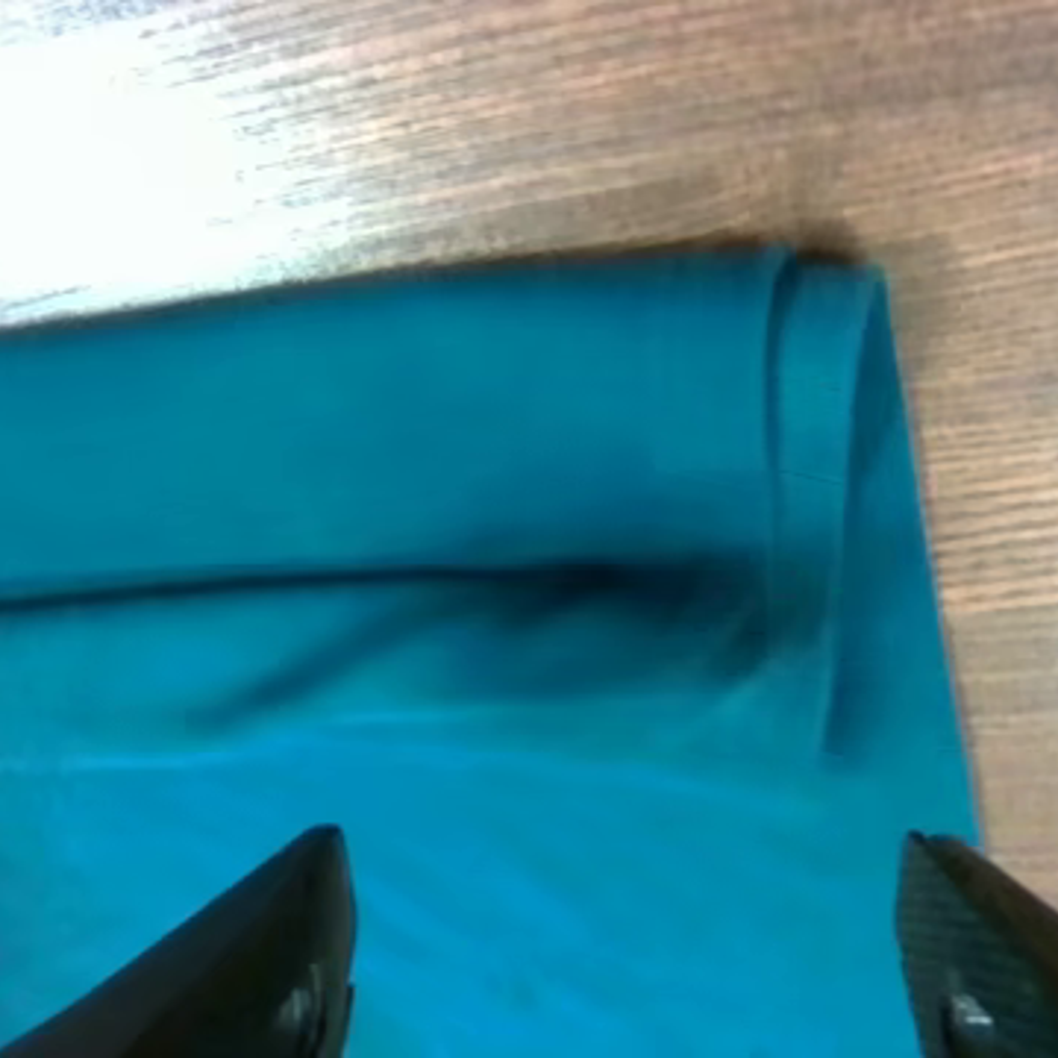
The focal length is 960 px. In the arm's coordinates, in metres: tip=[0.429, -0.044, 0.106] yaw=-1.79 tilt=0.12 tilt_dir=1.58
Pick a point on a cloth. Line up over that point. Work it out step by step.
Cloth: at (424, 559)
Where the gripper would land: (712, 468)
Gap right in the image ≈ -0.064 m
Gap up in the image ≈ -0.027 m
Image right, in the arm's axes = (cos(yaw), sin(yaw)) = (cos(-1.79), sin(-1.79)) = (-0.217, -0.976)
Image up, in the arm's axes = (-sin(yaw), cos(yaw)) = (0.976, -0.217)
Move = gap right · image right + gap up · image up = -0.064 · (-0.217, -0.976) + (-0.027) · (0.976, -0.217) = (-0.012, 0.068) m
Target = tip + move = (0.429, -0.044) + (-0.012, 0.068) = (0.417, 0.024) m
Length of the move = √((-0.012)² + 0.068²) = 0.069 m
Lined up before the move (within 0.02 m)? 0.069 ≥ 0.02, so no
